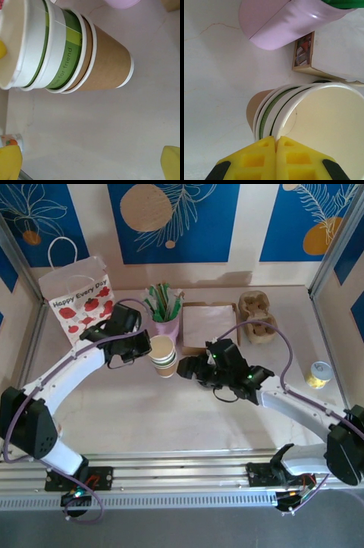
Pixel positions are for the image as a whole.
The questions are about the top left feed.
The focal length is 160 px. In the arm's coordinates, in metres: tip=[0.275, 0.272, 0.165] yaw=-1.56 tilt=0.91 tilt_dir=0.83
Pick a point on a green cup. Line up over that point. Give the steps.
Green cup: at (62, 52)
Going straight down, the gripper lands at: (171, 132)
Error right in the picture ≈ -0.033 m
Error up in the picture ≈ 0.071 m
Picture right, in the arm's axes = (cos(yaw), sin(yaw)) = (cos(-1.56), sin(-1.56)) = (0.011, -1.000)
Picture up, in the arm's axes = (-sin(yaw), cos(yaw)) = (1.000, 0.011)
Move = error right * picture right + error up * picture up = -0.033 * (0.011, -1.000) + 0.071 * (1.000, 0.011) = (0.071, 0.034) m
Target = tip + move = (0.275, 0.272) + (0.071, 0.034) = (0.346, 0.306) m
Distance to move = sqrt(0.071^2 + 0.034^2) = 0.079 m
Already lined up (within 0.02 m)? 0.079 >= 0.02, so no
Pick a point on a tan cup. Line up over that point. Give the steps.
Tan cup: at (106, 64)
Going straight down, the gripper lands at: (171, 132)
Error right in the picture ≈ -0.030 m
Error up in the picture ≈ 0.073 m
Picture right, in the arm's axes = (cos(yaw), sin(yaw)) = (cos(-1.56), sin(-1.56)) = (0.011, -1.000)
Picture up, in the arm's axes = (-sin(yaw), cos(yaw)) = (1.000, 0.011)
Move = error right * picture right + error up * picture up = -0.030 * (0.011, -1.000) + 0.073 * (1.000, 0.011) = (0.073, 0.031) m
Target = tip + move = (0.275, 0.272) + (0.073, 0.031) = (0.348, 0.303) m
Distance to move = sqrt(0.073^2 + 0.031^2) = 0.079 m
Already lined up (within 0.02 m)? 0.079 >= 0.02, so no
